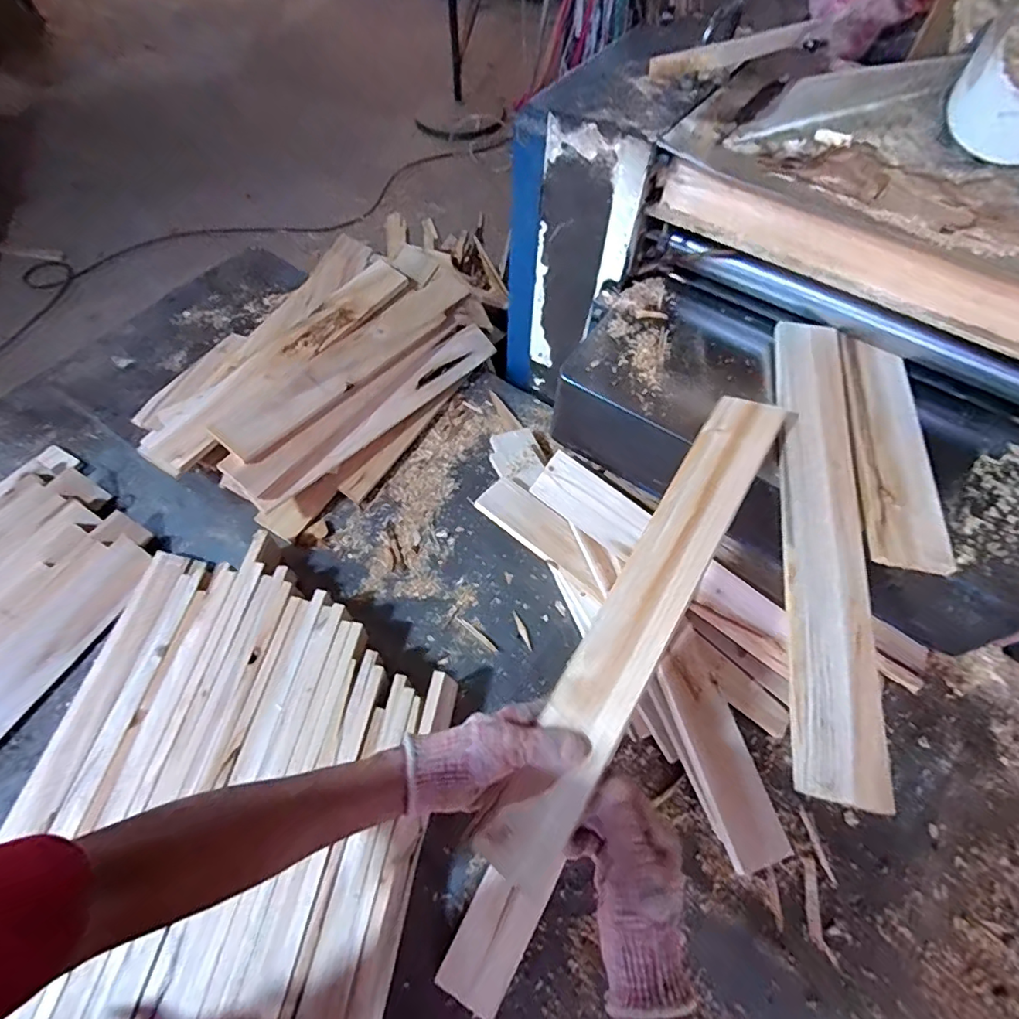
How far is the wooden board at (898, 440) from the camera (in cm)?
55.8
